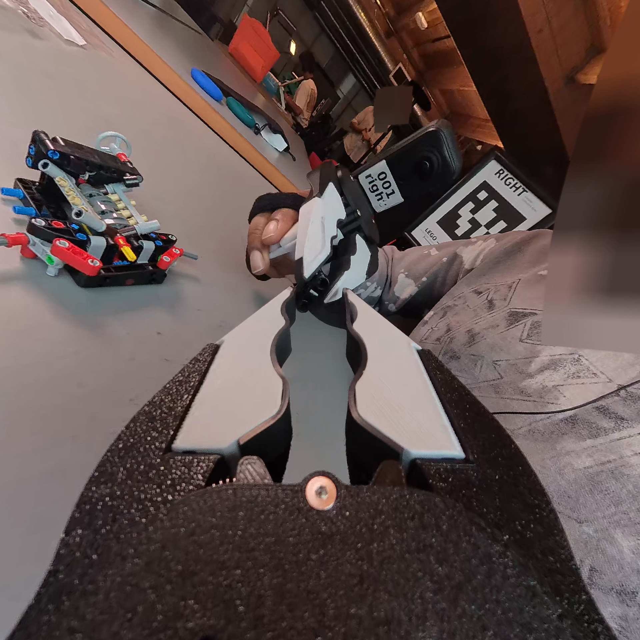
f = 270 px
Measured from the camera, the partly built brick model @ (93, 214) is 6.6 inches away.
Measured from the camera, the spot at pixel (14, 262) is 5.9 inches away.
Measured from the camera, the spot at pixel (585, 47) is 115.3 inches away.
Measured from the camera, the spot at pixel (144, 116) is 14.5 inches away.
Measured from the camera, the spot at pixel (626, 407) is 7.1 inches away.
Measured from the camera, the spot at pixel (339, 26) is 177.3 inches away.
